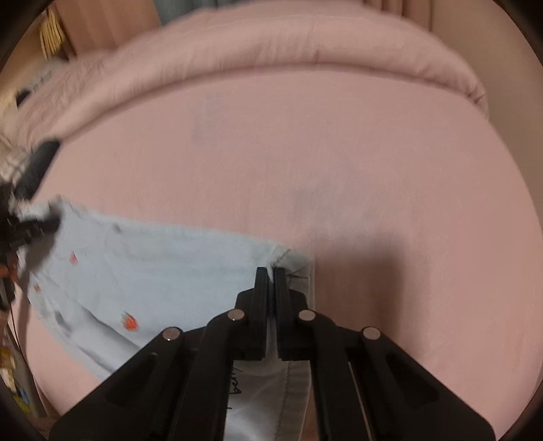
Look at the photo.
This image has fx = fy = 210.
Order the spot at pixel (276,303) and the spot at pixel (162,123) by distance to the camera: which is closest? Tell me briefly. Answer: Pretty sure it's the spot at pixel (276,303).
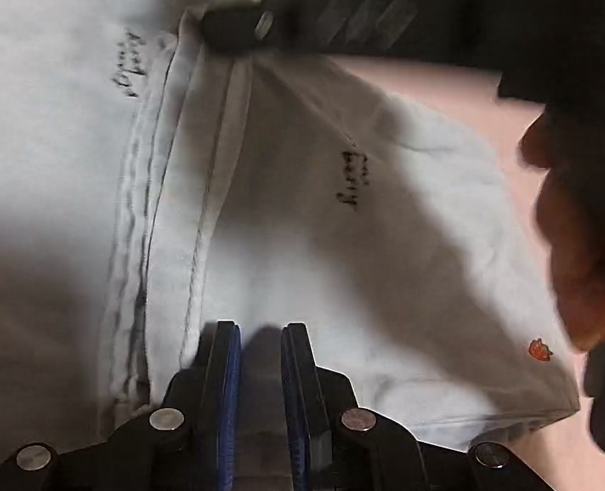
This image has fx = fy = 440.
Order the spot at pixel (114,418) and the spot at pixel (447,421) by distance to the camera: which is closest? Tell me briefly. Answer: Pretty sure it's the spot at pixel (114,418).
